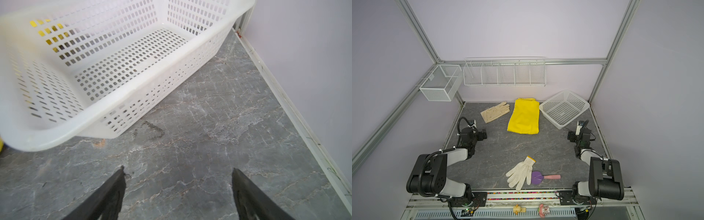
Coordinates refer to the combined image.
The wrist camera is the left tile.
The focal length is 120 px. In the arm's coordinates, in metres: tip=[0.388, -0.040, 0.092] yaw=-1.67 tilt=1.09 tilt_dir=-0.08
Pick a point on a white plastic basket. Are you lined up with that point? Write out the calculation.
White plastic basket: at (114, 99)
Going straight down, the gripper lands at: (179, 188)
Error right in the image ≈ -0.054 m
Error up in the image ≈ 0.054 m
Image right, in the arm's axes = (cos(yaw), sin(yaw)) = (cos(-1.67), sin(-1.67)) = (-0.099, -0.995)
Image up, in the arm's axes = (-sin(yaw), cos(yaw)) = (0.995, -0.099)
Move = error right × image right + error up × image up = -0.054 × (-0.099, -0.995) + 0.054 × (0.995, -0.099) = (0.059, 0.048) m
New position = tip + move = (0.388, -0.040) + (0.059, 0.048) = (0.447, 0.008) m
Length of the move = √(0.059² + 0.048²) = 0.076 m
Lined up (within 0.02 m)? 0.076 ≥ 0.02, so no
